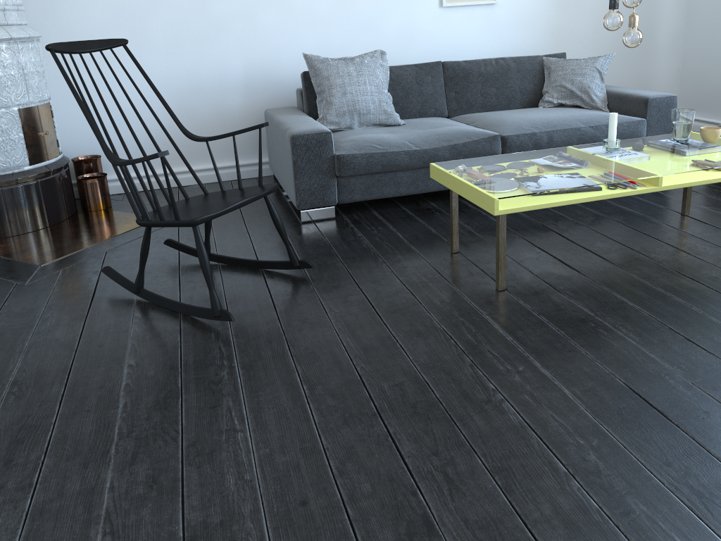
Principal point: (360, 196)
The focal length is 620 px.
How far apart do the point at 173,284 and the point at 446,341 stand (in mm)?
1211

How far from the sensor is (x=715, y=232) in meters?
2.85

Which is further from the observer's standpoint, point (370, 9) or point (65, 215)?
point (370, 9)

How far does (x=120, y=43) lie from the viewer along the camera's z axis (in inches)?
105

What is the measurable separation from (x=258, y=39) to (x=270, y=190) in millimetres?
1914

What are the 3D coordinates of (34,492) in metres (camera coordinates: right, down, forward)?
(-0.77, 0.70, 1.47)

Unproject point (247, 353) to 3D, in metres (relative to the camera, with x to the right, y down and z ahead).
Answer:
(-0.37, 0.51, 2.04)

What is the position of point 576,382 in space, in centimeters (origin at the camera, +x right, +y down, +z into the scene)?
(62, 53, 178)

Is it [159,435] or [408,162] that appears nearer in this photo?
[159,435]

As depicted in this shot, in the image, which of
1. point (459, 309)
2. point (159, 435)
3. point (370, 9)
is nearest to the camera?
point (159, 435)

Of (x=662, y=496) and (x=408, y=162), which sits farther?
(x=408, y=162)

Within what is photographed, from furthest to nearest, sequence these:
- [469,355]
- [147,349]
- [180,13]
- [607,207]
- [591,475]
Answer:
[180,13]
[607,207]
[147,349]
[469,355]
[591,475]

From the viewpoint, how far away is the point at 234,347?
6.94 ft

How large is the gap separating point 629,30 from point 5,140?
305 cm

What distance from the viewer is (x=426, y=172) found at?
11.1 ft

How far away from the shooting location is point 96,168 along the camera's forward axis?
3.84m

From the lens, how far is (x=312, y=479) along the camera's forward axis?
1.46 m

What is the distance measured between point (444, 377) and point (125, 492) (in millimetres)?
902

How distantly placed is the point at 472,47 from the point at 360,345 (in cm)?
304

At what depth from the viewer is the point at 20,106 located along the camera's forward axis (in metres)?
3.29

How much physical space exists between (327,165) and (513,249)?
1045 mm

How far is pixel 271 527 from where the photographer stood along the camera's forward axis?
1.33 metres

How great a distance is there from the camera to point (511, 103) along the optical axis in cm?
421
